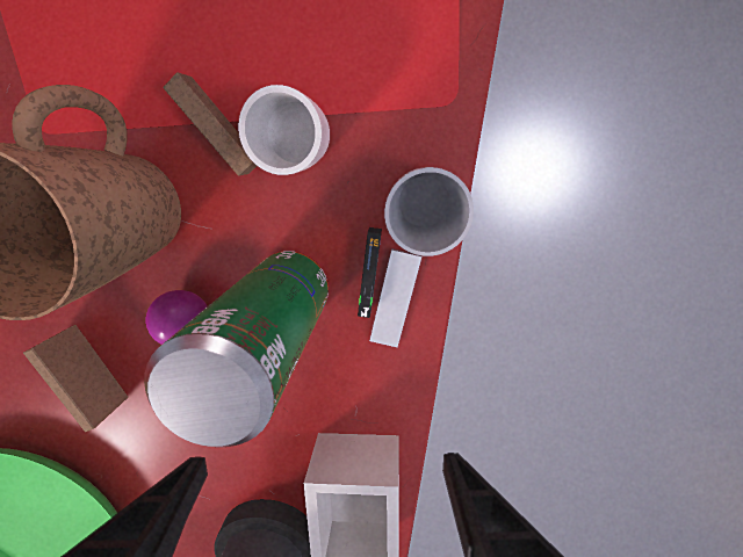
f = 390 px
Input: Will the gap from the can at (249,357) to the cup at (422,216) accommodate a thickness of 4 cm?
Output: Yes
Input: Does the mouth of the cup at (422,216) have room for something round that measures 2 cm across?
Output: Yes
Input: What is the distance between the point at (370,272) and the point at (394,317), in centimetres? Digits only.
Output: 4
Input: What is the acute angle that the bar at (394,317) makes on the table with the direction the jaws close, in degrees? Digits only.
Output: 78
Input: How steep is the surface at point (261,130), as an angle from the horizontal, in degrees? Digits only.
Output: 85
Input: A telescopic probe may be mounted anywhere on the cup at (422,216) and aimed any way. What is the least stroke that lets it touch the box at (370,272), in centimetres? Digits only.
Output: 1
